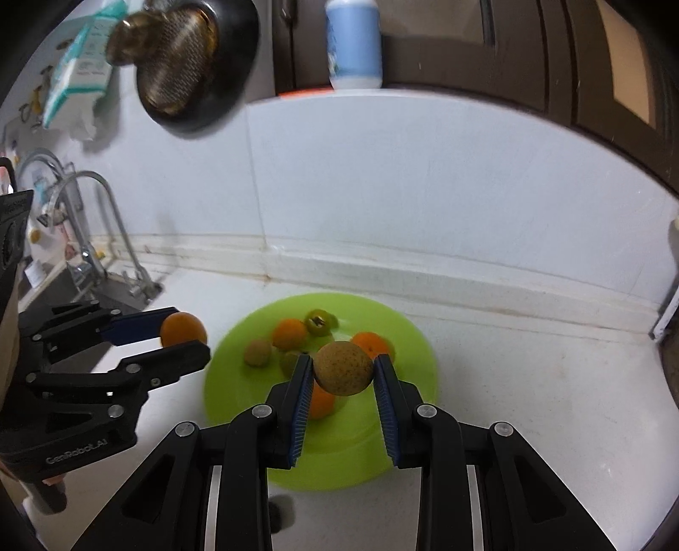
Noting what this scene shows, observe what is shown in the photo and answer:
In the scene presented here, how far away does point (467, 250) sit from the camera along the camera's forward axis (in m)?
0.284

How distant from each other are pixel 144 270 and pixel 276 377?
31.7cm

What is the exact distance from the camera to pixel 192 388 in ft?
0.749

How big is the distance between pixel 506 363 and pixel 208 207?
447 millimetres

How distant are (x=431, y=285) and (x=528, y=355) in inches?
5.94

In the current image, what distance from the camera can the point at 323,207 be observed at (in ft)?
0.994

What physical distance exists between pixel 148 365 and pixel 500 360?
30.7 cm

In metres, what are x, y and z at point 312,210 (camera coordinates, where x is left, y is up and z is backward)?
(0.037, 0.099, -0.308)

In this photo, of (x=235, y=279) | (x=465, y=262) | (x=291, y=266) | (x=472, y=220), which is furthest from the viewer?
(x=235, y=279)

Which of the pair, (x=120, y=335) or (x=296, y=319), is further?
(x=296, y=319)

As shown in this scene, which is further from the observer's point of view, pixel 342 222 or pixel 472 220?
pixel 342 222

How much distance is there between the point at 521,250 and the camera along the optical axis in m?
0.260

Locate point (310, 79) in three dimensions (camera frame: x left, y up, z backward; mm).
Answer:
(42, 275, -256)

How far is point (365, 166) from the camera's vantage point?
25.9 centimetres

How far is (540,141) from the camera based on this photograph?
17.9cm

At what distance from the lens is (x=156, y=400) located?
21.0 cm

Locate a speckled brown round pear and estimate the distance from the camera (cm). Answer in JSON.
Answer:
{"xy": [343, 368], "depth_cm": 10.5}

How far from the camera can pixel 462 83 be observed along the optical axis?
215mm
